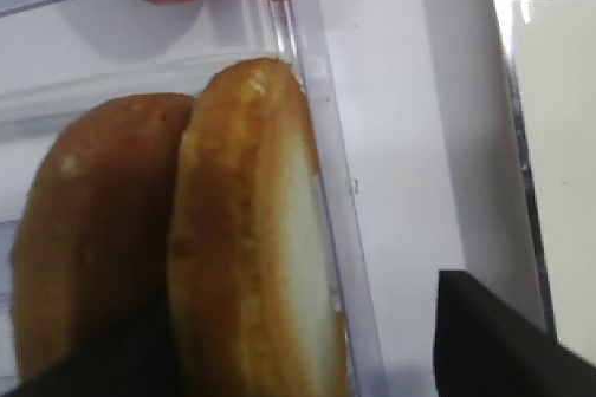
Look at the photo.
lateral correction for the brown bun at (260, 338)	Left.
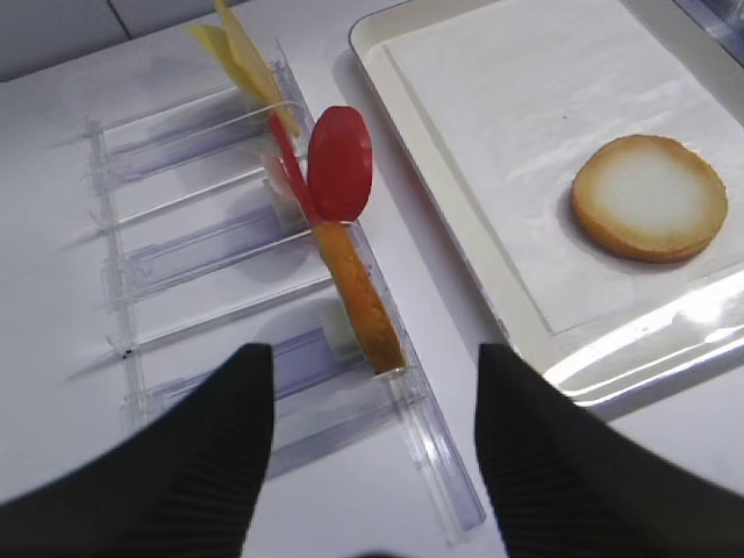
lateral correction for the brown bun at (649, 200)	Right.
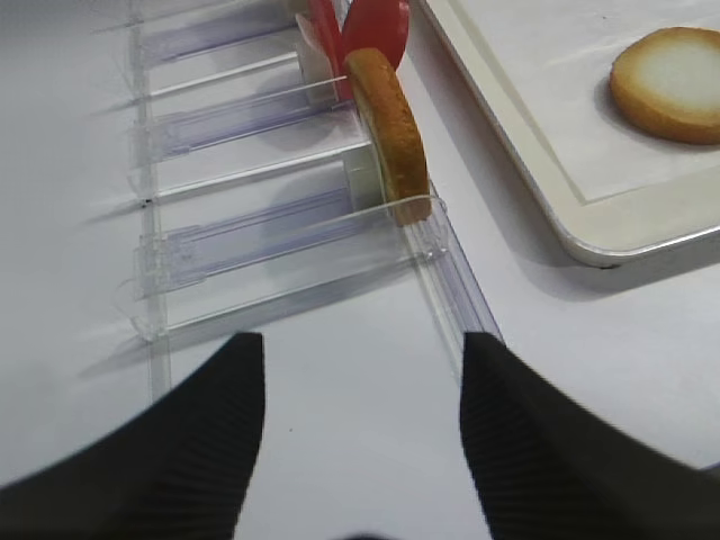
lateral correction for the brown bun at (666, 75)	Right.
